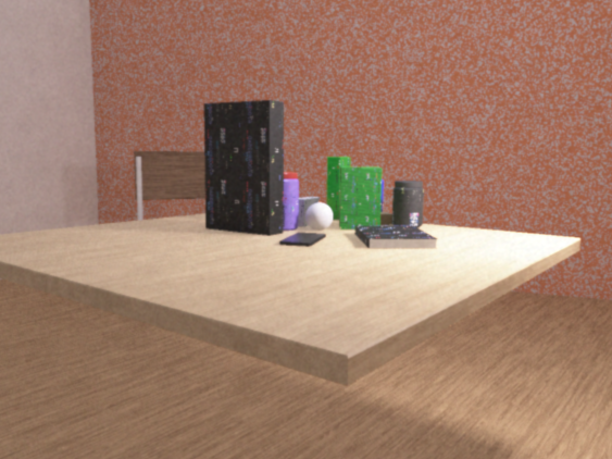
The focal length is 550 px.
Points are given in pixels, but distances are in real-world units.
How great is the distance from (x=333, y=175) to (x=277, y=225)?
33.9 cm

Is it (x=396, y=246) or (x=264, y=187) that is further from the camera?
(x=264, y=187)

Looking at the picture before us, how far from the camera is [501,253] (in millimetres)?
1050

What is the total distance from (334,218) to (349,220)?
0.680 feet

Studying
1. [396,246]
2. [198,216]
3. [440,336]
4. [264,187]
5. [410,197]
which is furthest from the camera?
[440,336]

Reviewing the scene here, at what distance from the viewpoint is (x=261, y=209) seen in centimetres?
125.3

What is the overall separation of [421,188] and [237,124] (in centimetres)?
48.7

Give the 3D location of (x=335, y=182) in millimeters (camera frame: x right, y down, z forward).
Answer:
(82, -133, 1546)

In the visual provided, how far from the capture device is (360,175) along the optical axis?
1.340m

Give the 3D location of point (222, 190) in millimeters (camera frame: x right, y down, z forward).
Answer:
(-197, -92, 1312)

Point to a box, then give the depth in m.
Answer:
[360, 197], 1.347 m

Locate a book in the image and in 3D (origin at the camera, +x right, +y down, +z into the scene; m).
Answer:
(395, 237), at (0.179, 0.016, 1.107)

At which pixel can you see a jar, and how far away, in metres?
[408, 202], 1.391 metres

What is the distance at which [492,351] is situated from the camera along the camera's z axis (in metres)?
2.405

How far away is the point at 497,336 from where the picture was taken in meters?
2.609

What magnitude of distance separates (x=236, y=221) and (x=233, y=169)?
0.398ft

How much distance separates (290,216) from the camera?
132.7cm

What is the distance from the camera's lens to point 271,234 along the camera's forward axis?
1.254m

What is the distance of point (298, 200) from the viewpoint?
1410mm
